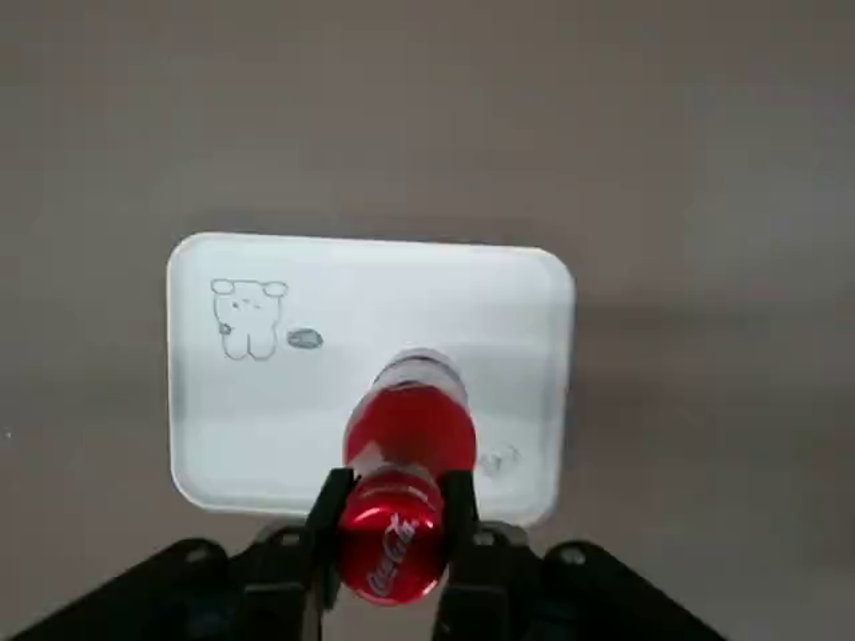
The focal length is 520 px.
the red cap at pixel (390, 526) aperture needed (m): 0.024
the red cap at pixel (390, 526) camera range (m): 0.122
